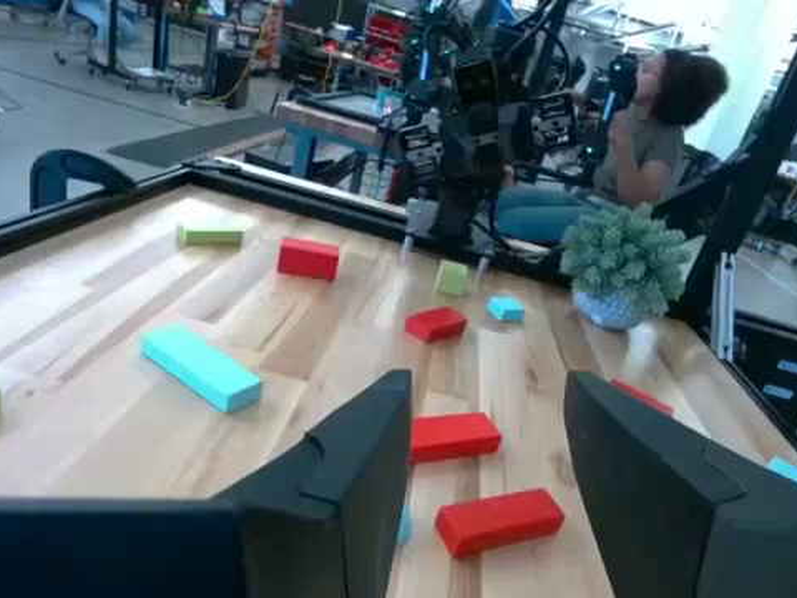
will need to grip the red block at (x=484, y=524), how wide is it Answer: Somewhere near 0.025 metres.
